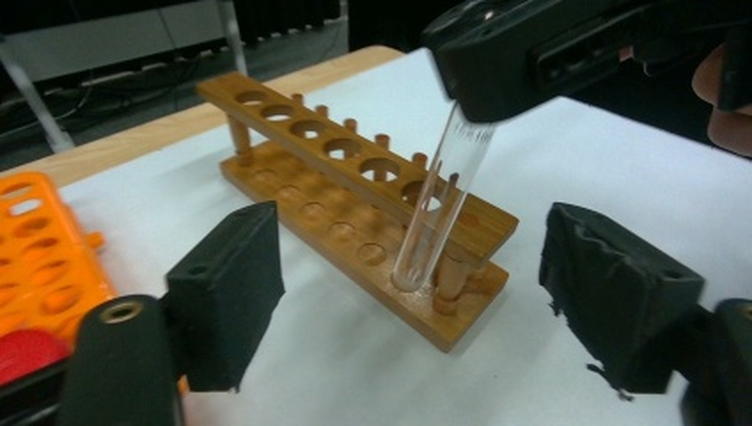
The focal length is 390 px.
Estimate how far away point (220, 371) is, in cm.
7.3
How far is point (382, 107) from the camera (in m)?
0.44
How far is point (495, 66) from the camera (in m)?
0.09
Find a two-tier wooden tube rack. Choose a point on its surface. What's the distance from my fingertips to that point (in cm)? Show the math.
Where the fingertips would meet: at (408, 239), depth ≈ 11.4 cm
Two-tier wooden tube rack: at (355, 208), depth ≈ 28.9 cm
Ahead = object depth - fingertip depth = 28.9 - 11.4 = 17.5 cm
Right of the fingertips ≈ -2.5 cm
Down from the fingertips ≈ -1.1 cm
Straight-line distance = √(ahead² + right² + down²) = √(17.5² + (-2.5)² + (-1.1)²) = 17.7 cm
